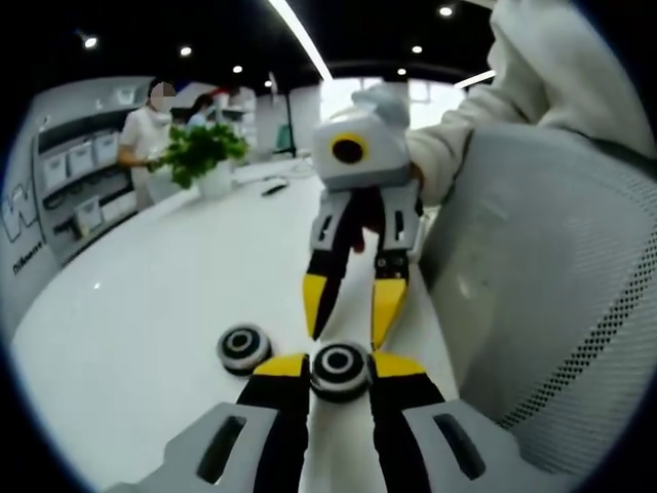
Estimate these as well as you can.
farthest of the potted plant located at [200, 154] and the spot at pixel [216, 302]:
the potted plant located at [200, 154]
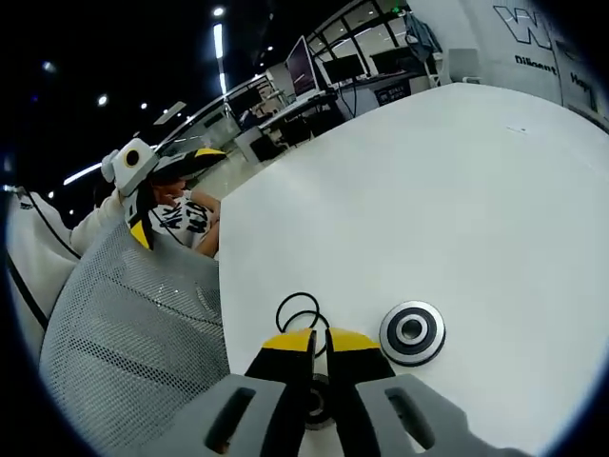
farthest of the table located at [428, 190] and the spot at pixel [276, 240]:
the spot at pixel [276, 240]
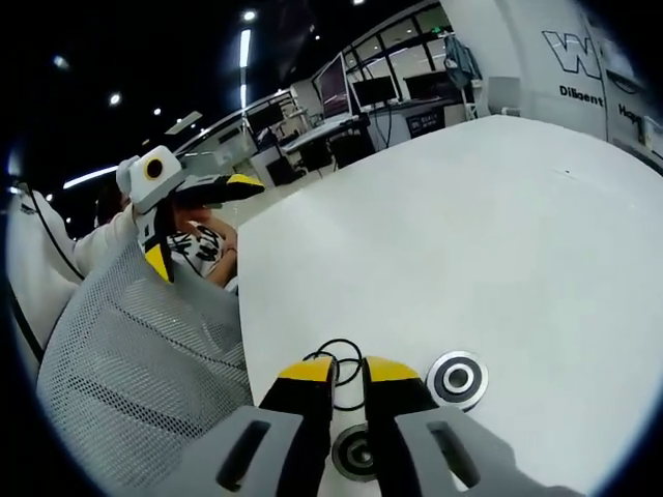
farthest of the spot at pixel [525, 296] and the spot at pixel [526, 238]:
the spot at pixel [526, 238]
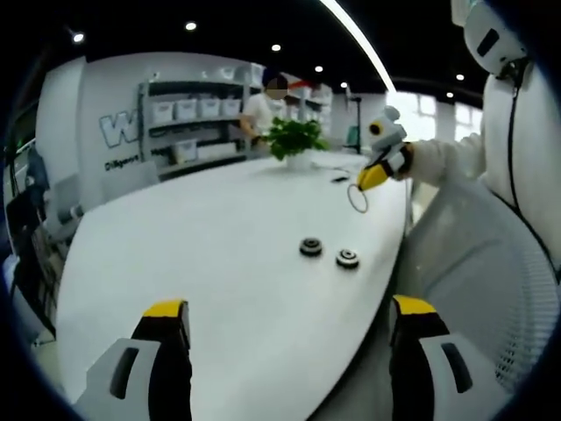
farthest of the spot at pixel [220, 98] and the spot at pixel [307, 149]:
the spot at pixel [220, 98]
